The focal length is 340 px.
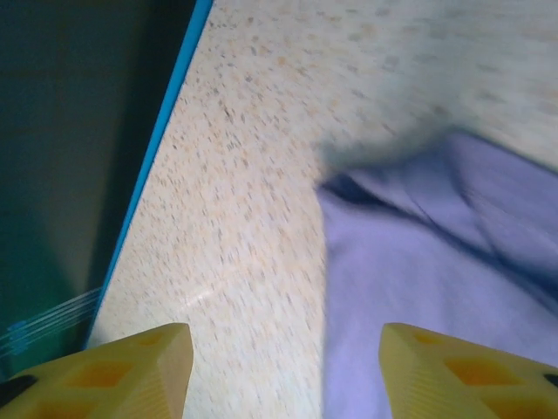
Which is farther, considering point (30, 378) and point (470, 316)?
point (470, 316)

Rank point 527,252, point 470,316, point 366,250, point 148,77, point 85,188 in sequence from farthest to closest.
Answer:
point 85,188 > point 148,77 > point 366,250 > point 470,316 > point 527,252

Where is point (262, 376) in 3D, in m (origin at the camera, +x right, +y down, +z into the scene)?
(-0.013, 0.119, 0.248)

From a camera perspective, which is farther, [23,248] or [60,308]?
[60,308]

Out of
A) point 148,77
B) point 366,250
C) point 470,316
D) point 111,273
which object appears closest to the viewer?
point 470,316

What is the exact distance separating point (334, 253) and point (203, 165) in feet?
0.317

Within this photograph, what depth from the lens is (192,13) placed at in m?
0.172

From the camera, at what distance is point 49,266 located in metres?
0.315

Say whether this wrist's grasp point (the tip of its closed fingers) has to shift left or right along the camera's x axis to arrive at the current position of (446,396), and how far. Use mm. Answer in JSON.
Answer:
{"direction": "right", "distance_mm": 27}

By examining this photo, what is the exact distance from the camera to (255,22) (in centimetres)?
15.1

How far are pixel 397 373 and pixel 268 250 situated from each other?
0.399 ft

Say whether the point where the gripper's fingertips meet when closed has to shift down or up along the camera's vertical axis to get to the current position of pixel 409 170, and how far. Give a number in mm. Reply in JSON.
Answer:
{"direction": "up", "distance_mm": 51}

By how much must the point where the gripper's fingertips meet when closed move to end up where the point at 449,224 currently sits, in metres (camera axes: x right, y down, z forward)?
(0.062, -0.030, 0.034)

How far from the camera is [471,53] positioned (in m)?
0.105

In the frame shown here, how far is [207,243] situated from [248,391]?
12.9cm

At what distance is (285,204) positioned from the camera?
0.176m

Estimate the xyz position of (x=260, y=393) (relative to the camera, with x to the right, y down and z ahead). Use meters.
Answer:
(-0.015, 0.137, 0.258)

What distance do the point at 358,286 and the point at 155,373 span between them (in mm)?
114

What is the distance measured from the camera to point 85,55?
0.552 feet

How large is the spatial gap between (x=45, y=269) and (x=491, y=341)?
35.3 centimetres

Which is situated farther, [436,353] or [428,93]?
[428,93]

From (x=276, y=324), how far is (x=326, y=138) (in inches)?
4.92

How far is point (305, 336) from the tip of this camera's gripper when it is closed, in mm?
116

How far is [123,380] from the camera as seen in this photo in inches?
2.46

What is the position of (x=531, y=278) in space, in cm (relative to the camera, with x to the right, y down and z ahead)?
(8.6, 2.3, 11.6)

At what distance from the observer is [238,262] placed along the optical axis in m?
0.219

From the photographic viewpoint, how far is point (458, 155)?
0.380 feet
